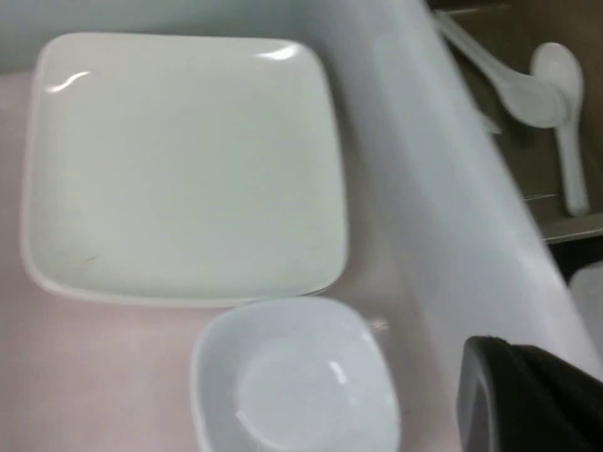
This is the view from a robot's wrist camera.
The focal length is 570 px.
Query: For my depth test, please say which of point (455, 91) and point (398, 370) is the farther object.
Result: Point (398, 370)
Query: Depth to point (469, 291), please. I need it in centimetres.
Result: 35.1 cm
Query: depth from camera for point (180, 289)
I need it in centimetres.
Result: 40.9 cm
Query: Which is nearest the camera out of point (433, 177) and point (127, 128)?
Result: Point (433, 177)
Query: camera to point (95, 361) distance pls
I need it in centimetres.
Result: 40.3 cm
